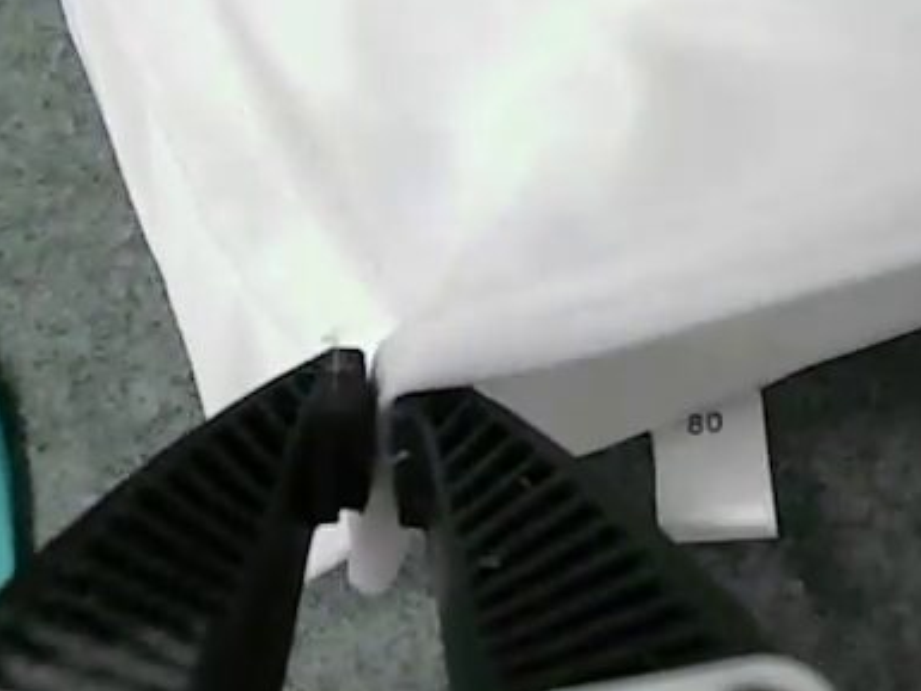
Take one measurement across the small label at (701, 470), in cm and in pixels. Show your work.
Actual size: about 1.4 cm
Edge pixels: (656, 474), (768, 465)
Apparent size = sqrt((768 - 656)^2 + (474 - 465)^2) = 112 px
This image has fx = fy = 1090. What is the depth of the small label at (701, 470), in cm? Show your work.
Depth = focal length * actual size / apparent size = 1090 * 1.4 / 112 = 13.6 cm
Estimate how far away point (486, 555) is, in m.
0.095
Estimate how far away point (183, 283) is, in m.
0.159
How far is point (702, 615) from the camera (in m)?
0.087
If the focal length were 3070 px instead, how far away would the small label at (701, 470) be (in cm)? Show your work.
Depth = focal length * actual size / apparent size = 3070 * 1.4 / 112 = 38.4 cm
